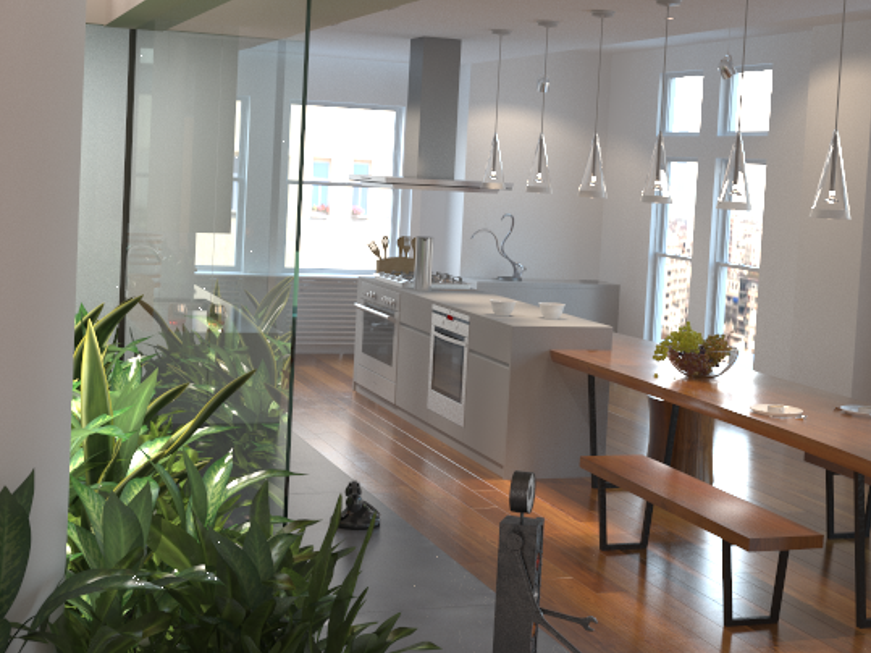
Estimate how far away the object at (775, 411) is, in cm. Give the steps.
Opposite edges: (752, 409), (804, 412)
Physical size ≈ 22.0 cm
Size in pixels = √((804 - 752)² + (412 - 409)²) = 52 px
Focal length ≈ 1430 px
Distance = focal length × physical size / size in pixels = 1430 × 22.0 / 52 = 605.0 cm
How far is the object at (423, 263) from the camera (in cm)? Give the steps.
Opposite edges: (424, 235), (422, 290)
Physical size ≈ 36.7 cm
Size in pixels = √((424 - 422)² + (290 - 235)²) = 55 px
Distance = focal length × physical size / size in pixels = 1430 × 36.7 / 55 = 954.2 cm
